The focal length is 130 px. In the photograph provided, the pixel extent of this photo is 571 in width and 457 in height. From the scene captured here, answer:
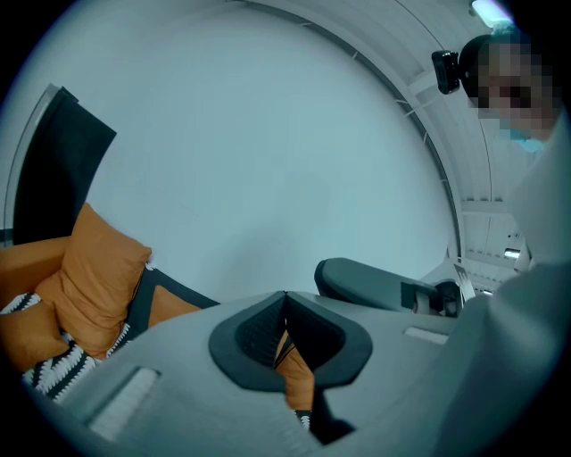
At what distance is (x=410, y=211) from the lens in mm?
920

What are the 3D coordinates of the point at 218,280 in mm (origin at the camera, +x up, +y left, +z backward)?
(-236, 297, -534)

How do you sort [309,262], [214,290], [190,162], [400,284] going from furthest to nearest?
[309,262] > [214,290] > [190,162] > [400,284]

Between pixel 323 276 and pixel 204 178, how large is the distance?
586 millimetres

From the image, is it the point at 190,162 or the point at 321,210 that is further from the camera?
the point at 321,210

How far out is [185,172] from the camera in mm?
465

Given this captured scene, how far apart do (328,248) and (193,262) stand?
64.6cm

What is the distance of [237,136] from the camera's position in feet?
1.685

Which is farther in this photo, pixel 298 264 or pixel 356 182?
pixel 356 182

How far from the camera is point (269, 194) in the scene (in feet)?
1.890

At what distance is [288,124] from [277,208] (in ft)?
1.409

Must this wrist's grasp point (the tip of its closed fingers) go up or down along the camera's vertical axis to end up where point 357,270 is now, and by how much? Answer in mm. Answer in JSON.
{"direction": "up", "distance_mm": 18}

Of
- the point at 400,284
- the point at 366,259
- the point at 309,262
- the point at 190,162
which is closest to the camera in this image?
the point at 400,284

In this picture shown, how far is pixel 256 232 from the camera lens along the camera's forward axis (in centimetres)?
57.2

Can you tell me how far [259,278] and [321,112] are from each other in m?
0.950

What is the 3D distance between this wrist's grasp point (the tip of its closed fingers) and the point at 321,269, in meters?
0.029

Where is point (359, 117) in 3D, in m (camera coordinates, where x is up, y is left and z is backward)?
(0.757, -0.511, -0.706)

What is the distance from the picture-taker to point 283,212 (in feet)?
1.965

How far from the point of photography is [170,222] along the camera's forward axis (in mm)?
463

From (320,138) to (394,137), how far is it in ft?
2.698

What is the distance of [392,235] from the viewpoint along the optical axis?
0.842 meters

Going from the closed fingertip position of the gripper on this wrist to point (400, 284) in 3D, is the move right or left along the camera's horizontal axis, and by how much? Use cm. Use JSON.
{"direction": "right", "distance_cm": 8.4}

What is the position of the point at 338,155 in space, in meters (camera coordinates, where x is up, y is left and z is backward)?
(0.394, -0.291, -0.666)

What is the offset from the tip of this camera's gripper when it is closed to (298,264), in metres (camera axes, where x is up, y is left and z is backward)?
(-0.128, -0.053, -0.525)

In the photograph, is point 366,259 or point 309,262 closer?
point 309,262

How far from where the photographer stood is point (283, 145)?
22.68 inches

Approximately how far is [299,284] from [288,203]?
1.303 feet
